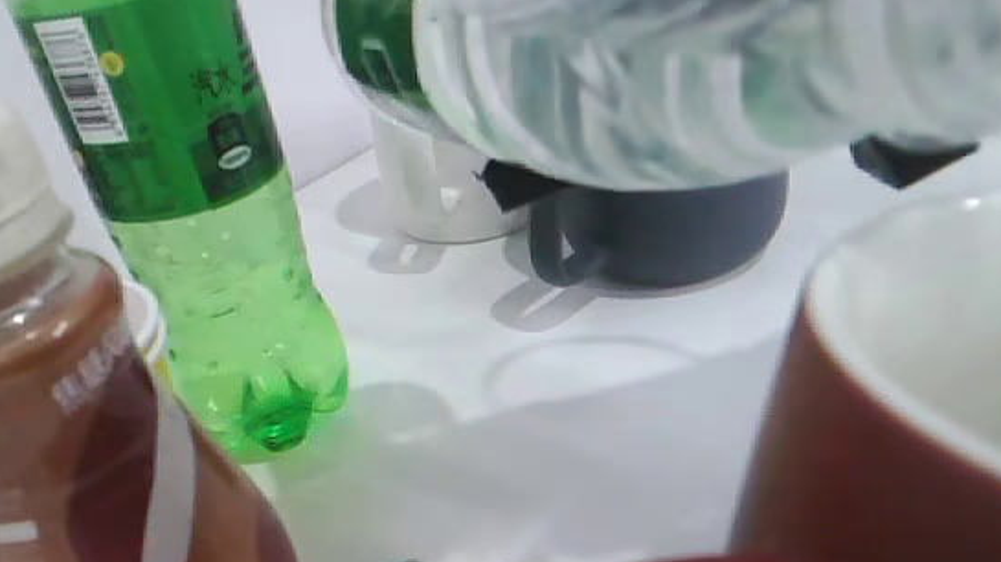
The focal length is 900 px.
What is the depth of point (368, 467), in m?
0.30
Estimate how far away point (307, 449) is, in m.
0.32
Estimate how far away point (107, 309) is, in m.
0.13
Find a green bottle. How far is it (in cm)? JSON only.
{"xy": [146, 61], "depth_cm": 23.9}
